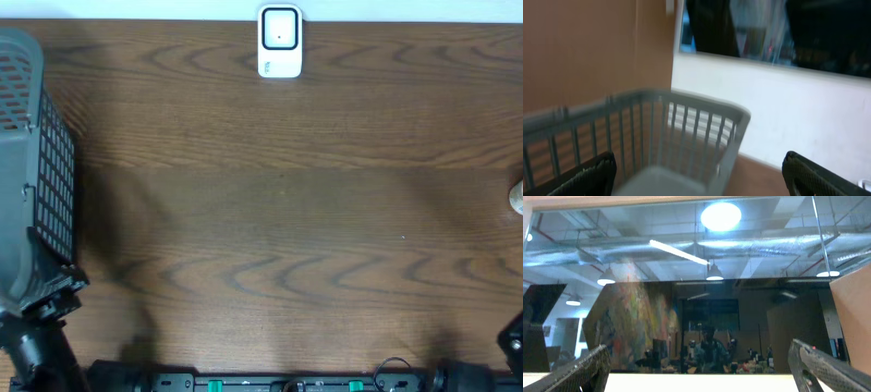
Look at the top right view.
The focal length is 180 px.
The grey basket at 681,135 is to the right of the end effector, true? nope
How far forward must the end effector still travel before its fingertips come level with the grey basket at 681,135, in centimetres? 34.0 centimetres
